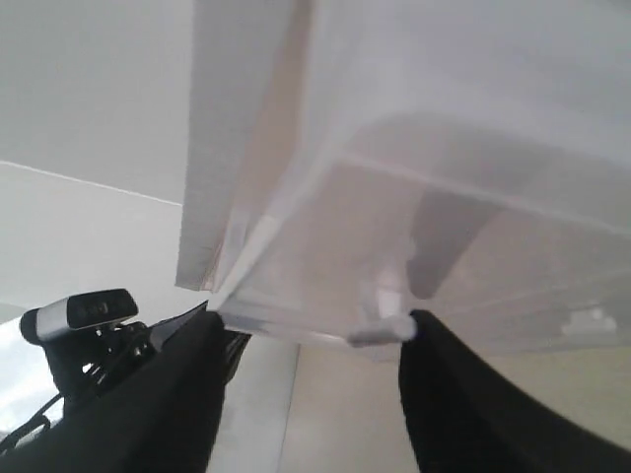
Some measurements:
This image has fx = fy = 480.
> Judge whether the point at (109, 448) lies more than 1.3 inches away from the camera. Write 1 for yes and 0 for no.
1
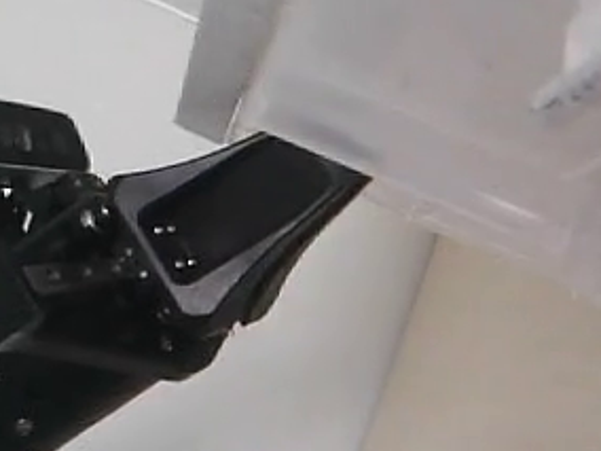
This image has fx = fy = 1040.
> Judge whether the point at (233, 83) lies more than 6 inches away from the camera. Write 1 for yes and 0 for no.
1
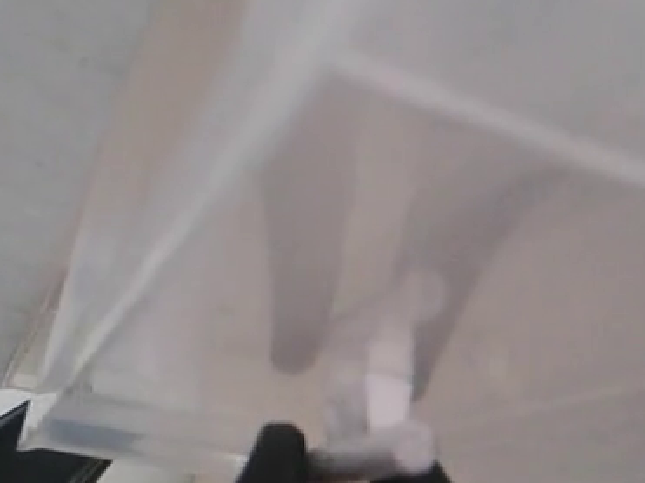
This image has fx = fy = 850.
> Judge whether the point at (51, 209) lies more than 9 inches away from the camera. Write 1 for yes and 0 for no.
0
